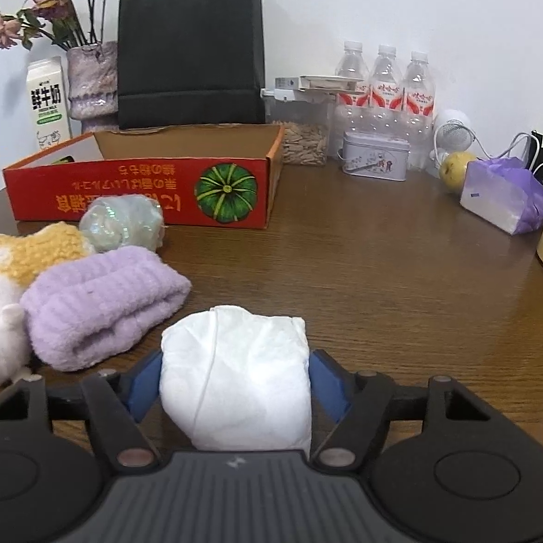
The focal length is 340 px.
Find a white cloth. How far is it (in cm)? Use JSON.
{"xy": [235, 389], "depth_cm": 11.1}
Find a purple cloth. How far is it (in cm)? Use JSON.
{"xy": [89, 308], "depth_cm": 16.8}
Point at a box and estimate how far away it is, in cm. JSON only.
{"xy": [207, 175], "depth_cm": 30.2}
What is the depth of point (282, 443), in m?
0.107
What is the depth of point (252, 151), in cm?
49.8
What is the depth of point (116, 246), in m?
0.233
